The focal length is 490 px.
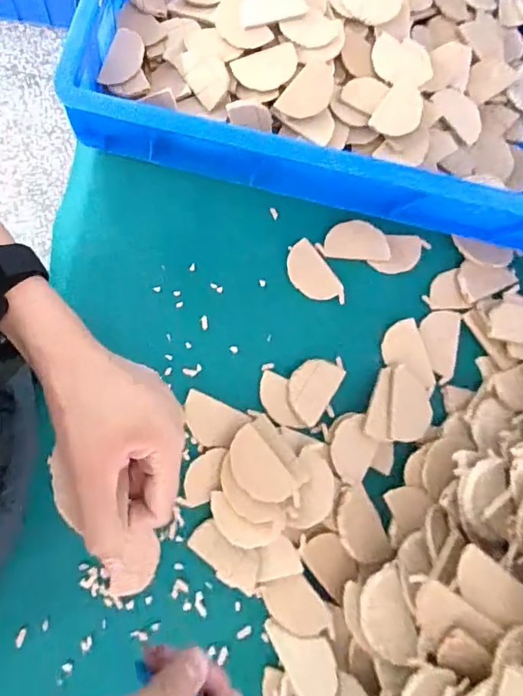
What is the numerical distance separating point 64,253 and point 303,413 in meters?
0.302

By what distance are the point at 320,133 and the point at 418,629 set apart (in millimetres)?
450

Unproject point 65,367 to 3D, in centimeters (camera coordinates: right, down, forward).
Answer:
(-11.2, 0.7, 27.4)

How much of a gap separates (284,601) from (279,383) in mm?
191

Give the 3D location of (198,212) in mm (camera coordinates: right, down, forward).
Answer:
(-73, -160, 536)

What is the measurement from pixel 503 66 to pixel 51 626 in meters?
0.771

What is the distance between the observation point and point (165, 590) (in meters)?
0.541

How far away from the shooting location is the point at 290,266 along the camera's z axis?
0.560 m

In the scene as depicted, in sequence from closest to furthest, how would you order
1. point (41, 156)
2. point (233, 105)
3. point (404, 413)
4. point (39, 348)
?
point (39, 348) < point (233, 105) < point (404, 413) < point (41, 156)

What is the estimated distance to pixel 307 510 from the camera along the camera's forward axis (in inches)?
21.13

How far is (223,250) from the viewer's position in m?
0.545

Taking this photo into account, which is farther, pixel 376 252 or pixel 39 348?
pixel 376 252

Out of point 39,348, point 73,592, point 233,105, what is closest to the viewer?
point 39,348

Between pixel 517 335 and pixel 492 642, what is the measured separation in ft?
0.896

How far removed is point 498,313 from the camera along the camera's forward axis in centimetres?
60.6

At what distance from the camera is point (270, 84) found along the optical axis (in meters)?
0.474

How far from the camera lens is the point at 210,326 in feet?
1.794

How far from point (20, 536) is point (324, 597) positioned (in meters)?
0.285

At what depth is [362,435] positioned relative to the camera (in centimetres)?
57.6

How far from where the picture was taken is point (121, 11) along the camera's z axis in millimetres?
463

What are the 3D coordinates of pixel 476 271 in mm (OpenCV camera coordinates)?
(228, -103, 609)

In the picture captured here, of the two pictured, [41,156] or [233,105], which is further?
[41,156]

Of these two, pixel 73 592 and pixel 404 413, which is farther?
pixel 404 413
